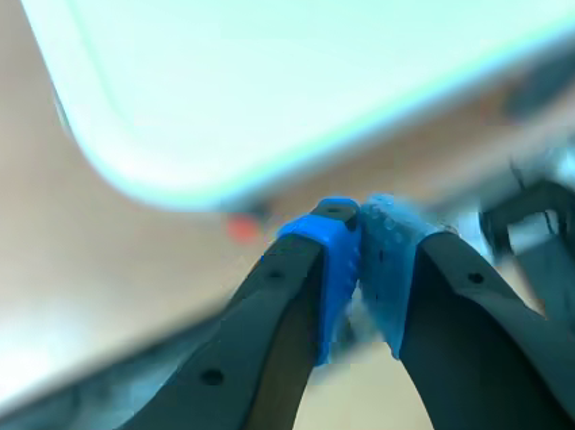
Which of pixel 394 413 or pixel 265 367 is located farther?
pixel 394 413

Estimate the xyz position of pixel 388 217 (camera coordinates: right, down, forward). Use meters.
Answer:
(0.023, 0.000, 0.119)

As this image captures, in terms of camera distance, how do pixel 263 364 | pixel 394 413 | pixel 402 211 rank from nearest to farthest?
pixel 263 364 → pixel 402 211 → pixel 394 413

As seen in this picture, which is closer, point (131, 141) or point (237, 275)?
point (131, 141)

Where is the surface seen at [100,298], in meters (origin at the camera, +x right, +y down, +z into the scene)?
(-0.162, 0.072, 0.471)

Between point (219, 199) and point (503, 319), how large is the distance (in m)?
0.180

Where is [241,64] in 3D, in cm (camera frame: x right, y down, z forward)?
(-2.1, -7.0, 24.4)

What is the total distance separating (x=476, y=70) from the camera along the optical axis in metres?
0.231

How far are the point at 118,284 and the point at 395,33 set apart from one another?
337 millimetres

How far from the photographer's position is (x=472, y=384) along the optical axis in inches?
3.38

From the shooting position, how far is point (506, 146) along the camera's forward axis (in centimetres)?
46.0

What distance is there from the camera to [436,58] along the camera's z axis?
0.233 metres

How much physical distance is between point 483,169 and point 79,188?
36.7cm

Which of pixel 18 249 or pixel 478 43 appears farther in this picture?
pixel 18 249

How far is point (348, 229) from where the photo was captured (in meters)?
0.121

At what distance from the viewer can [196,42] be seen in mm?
248

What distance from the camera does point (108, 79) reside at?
0.823ft

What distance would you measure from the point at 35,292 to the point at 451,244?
1.510ft

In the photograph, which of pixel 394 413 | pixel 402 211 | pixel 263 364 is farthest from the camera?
pixel 394 413

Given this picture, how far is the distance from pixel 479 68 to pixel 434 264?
0.535 feet

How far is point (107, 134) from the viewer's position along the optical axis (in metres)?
0.247

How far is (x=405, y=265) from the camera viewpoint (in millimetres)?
109

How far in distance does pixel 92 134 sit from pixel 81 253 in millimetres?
261
